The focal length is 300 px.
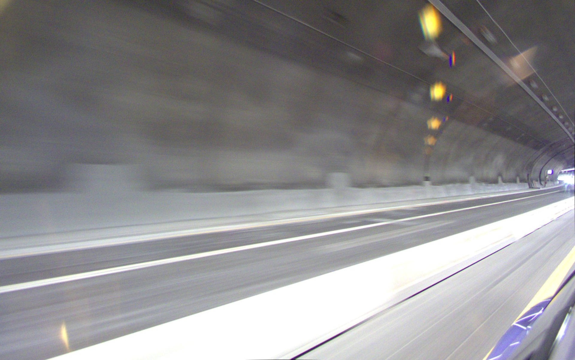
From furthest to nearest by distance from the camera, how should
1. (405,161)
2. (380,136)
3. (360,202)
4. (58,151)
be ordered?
(405,161)
(380,136)
(360,202)
(58,151)

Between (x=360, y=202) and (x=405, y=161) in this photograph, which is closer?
(x=360, y=202)

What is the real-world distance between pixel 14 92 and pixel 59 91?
2.68 ft

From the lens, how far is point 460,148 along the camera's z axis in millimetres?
23859

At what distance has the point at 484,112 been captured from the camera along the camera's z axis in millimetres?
21578

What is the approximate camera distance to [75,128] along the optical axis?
7624mm

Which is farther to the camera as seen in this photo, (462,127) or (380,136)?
(462,127)

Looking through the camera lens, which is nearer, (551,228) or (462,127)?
(551,228)

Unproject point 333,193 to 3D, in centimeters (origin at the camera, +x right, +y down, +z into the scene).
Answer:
(236, 80, 1407)

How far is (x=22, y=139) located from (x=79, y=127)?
117 centimetres

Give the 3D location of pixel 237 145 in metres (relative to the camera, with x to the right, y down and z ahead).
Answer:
(-1.66, -1.09, 10.76)

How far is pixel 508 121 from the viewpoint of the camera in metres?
25.5

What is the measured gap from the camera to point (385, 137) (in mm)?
16614

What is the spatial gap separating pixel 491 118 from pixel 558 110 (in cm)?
1116

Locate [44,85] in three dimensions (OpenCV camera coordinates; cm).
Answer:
(-565, -205, 702)

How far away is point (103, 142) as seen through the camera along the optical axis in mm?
8069

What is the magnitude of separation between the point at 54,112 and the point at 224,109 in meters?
4.59

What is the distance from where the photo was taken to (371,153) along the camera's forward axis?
53.0 ft

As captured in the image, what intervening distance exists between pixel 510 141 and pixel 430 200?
1961 centimetres

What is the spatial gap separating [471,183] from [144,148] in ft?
90.5

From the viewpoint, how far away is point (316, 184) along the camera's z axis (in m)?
13.5

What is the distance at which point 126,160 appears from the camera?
8452 mm

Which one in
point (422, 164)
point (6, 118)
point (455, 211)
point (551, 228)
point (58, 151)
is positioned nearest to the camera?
point (6, 118)
